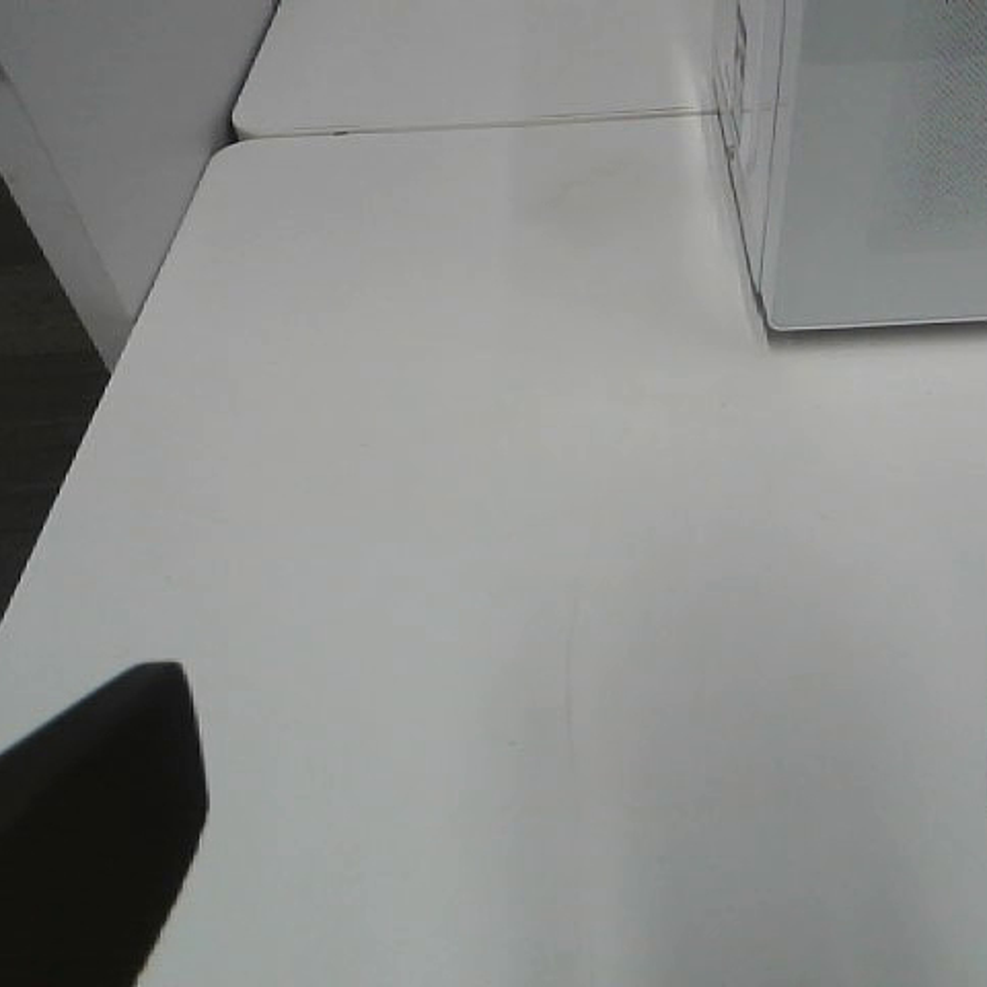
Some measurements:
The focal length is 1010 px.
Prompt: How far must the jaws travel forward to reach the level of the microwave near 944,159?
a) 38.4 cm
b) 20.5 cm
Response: a

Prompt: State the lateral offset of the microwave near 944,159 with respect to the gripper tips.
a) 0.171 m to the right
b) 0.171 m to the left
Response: a

